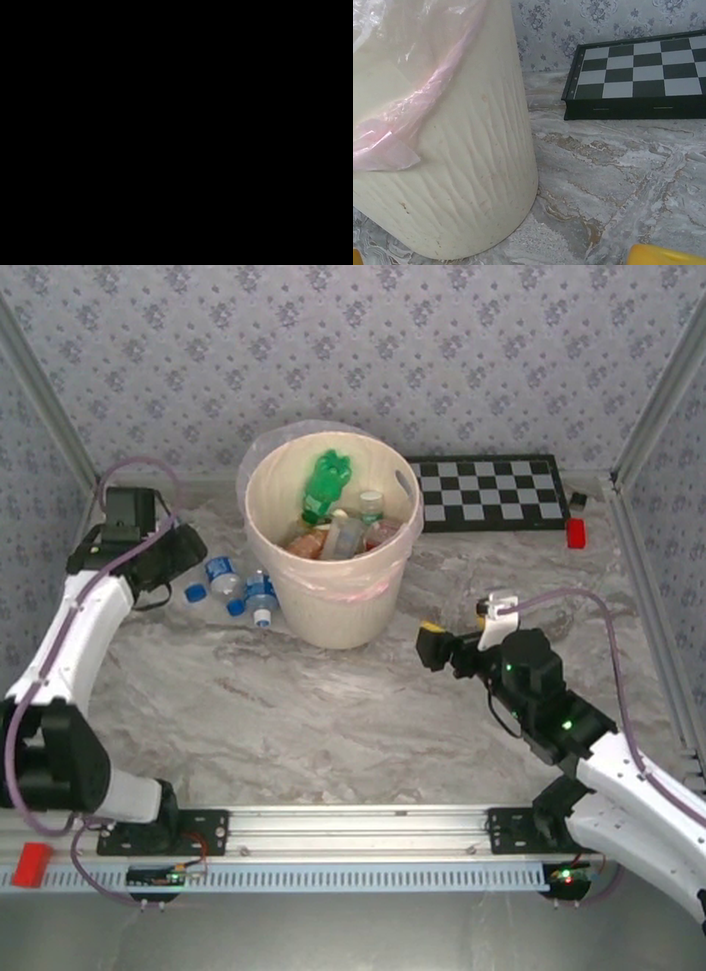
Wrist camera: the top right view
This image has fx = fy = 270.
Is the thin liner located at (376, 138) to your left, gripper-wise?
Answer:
Yes
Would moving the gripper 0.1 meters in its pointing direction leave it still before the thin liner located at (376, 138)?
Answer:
No
